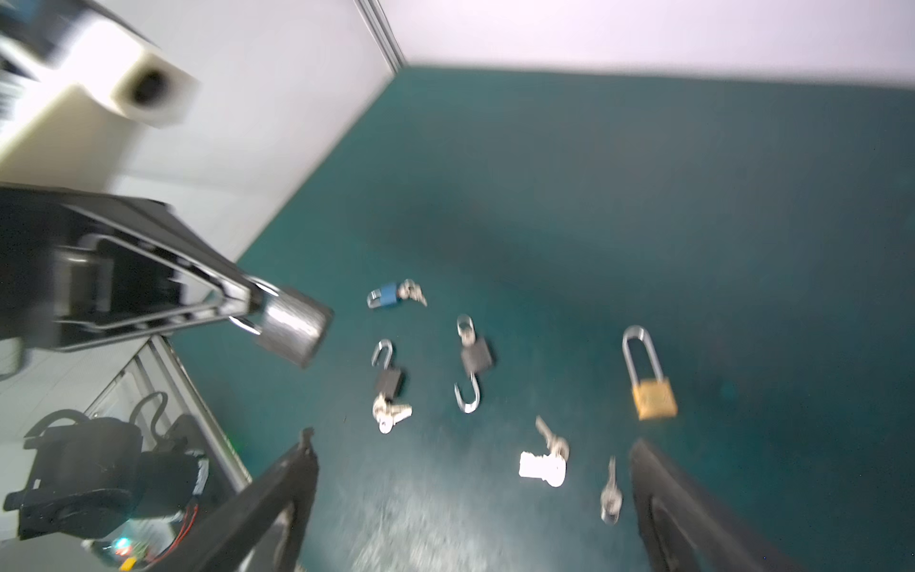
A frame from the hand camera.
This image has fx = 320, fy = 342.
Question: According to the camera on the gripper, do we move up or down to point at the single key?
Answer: Down

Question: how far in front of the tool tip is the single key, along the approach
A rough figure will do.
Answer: 100 millimetres

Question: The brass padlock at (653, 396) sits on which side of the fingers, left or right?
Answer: Right

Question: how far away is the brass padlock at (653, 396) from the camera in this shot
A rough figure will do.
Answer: 278 millimetres

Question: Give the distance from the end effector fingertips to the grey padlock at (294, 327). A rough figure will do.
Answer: 115 millimetres

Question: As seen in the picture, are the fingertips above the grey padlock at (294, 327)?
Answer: No

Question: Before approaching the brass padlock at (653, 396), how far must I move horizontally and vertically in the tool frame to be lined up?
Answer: 156 millimetres to the right; 124 millimetres down

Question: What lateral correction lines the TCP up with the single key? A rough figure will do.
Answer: 114 millimetres to the right

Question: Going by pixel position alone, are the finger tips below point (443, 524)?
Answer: No

